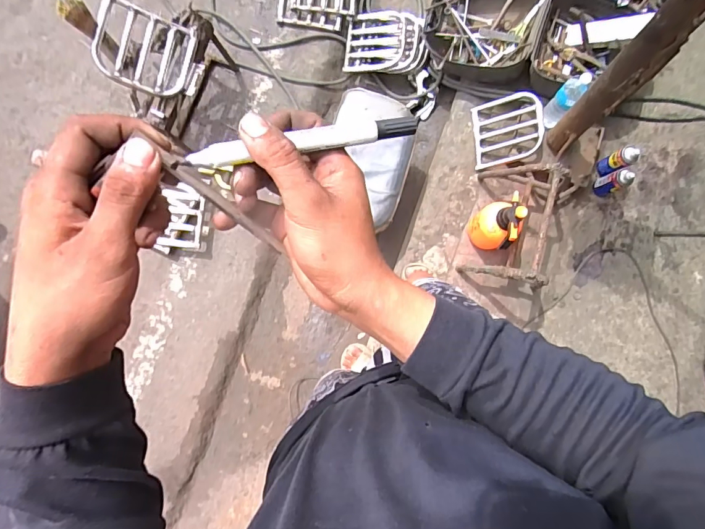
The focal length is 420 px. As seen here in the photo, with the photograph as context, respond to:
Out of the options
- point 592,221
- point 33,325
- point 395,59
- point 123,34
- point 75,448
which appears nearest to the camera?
point 33,325

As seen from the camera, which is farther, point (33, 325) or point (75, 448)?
point (75, 448)

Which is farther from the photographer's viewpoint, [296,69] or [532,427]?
[296,69]

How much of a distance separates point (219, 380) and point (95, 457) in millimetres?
1345

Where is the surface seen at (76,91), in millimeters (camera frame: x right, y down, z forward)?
(-980, -622, 1636)

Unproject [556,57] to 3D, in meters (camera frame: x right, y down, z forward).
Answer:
(0.743, -0.751, 1.467)

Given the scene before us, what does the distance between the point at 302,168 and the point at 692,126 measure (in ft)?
6.038

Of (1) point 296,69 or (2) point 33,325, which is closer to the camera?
(2) point 33,325

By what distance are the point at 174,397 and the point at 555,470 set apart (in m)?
1.474

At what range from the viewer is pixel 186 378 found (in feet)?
5.031

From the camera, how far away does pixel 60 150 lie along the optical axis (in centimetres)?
25.1

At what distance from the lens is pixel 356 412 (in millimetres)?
371

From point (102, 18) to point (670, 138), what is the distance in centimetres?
190.0

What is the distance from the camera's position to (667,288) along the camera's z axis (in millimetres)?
1407

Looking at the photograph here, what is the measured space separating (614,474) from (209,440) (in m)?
1.531

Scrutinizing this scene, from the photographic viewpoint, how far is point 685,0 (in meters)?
0.773

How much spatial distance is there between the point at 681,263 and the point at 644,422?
1519mm

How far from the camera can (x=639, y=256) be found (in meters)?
1.429

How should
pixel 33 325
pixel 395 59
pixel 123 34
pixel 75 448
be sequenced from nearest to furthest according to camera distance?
1. pixel 33 325
2. pixel 75 448
3. pixel 123 34
4. pixel 395 59

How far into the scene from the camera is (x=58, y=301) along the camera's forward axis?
0.239 m

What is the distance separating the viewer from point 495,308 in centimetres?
143.3

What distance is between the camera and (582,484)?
281 millimetres

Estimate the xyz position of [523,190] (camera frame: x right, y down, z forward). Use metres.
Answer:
(0.598, -0.258, 1.421)
